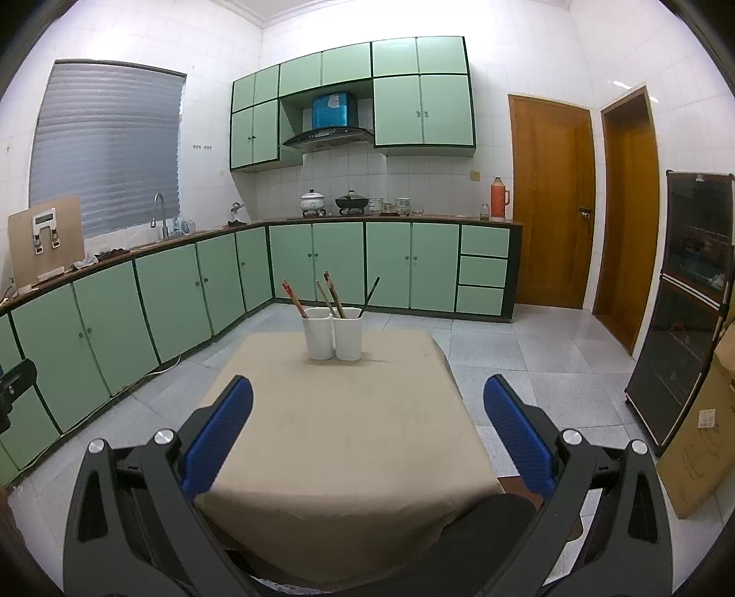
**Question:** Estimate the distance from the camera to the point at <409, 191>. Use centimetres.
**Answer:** 247cm

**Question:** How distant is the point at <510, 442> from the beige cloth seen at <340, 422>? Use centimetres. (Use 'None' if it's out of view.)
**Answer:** 46cm

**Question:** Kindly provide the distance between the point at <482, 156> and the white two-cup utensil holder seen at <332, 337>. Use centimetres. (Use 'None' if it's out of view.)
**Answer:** 230cm

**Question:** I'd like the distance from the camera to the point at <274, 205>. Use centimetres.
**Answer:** 291cm

